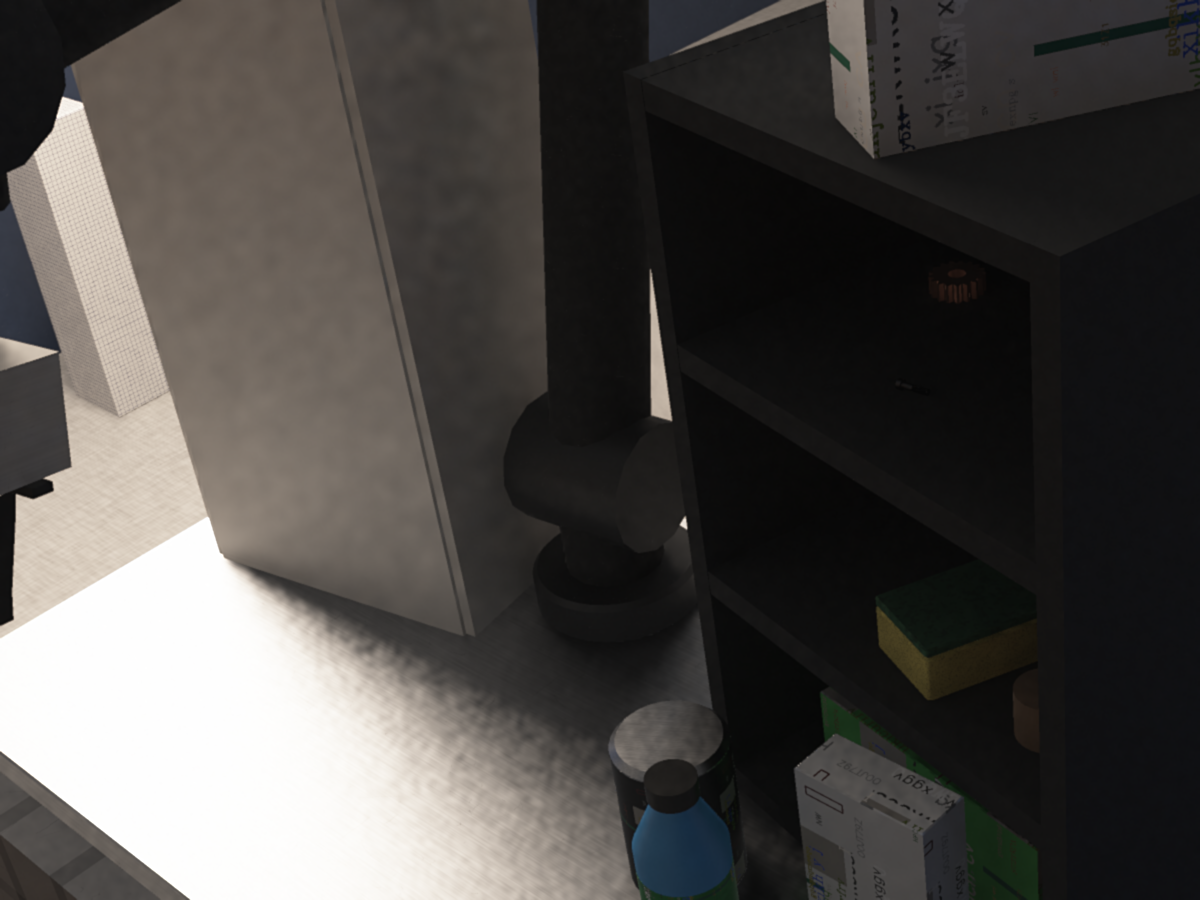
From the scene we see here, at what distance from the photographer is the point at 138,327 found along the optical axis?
366.1 cm

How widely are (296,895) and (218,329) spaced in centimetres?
43.6

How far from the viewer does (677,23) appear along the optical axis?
5.038 meters

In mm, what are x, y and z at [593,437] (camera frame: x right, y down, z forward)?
(-5, -9, 1310)

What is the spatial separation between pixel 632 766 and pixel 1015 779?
0.244 metres

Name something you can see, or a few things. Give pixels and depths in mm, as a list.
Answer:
- bottle (681, 840): 1001 mm

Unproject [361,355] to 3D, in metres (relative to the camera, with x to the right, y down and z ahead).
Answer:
(-0.169, -0.067, 1.299)

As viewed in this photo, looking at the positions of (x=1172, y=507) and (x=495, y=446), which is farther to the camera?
(x=495, y=446)

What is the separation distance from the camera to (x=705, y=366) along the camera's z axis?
1024 mm

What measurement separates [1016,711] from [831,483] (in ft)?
0.804

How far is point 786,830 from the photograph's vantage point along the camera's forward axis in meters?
1.175

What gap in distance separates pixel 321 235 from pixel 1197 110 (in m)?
0.630

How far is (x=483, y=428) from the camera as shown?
1.355 metres

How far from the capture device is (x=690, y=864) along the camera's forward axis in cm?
100.3

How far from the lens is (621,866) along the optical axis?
46.02 inches

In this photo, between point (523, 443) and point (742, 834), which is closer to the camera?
point (742, 834)

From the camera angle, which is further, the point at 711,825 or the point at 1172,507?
the point at 711,825

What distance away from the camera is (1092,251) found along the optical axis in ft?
2.408
